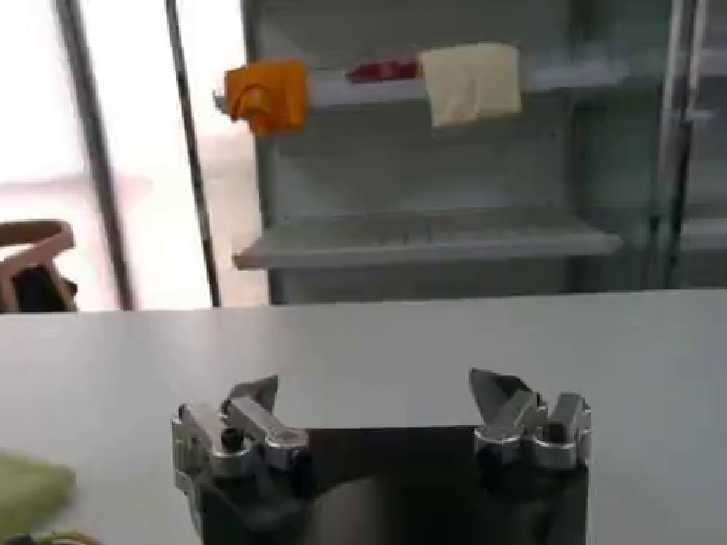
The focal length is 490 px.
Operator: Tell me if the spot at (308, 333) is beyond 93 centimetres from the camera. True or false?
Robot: False
